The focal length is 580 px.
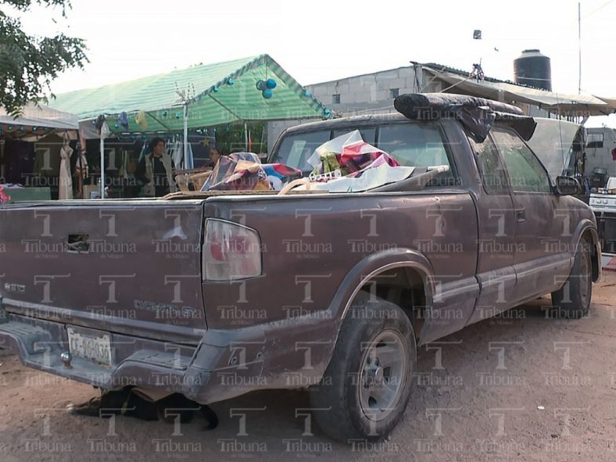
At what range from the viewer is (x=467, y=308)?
4.04 metres

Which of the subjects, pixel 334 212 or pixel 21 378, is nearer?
pixel 334 212

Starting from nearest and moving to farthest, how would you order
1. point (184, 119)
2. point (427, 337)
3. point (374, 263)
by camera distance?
point (374, 263)
point (427, 337)
point (184, 119)

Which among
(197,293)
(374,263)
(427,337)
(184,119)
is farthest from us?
(184,119)

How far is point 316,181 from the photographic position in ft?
13.7

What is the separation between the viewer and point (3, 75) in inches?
245

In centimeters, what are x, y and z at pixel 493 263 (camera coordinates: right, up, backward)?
(137, -24, -434)

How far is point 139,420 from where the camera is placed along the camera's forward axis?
3.60 meters

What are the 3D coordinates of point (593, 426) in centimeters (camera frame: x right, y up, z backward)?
(175, -120, -362)

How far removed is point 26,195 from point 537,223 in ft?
32.7

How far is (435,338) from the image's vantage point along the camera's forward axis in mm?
3858

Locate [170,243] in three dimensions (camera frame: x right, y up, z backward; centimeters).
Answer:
(-64, -6, -267)

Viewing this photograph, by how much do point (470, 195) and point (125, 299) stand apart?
7.97ft

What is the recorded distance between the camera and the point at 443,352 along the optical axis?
501 centimetres

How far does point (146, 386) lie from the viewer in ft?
8.74

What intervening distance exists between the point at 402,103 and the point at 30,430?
3.29 metres

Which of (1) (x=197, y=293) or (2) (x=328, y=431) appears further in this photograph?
(2) (x=328, y=431)

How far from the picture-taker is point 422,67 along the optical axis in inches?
513

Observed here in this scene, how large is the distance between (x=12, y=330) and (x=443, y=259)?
8.67 ft

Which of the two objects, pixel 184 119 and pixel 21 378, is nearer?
pixel 21 378

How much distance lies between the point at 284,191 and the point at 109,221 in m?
1.18

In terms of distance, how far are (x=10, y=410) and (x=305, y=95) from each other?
862 cm

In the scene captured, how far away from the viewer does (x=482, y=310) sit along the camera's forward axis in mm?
4273
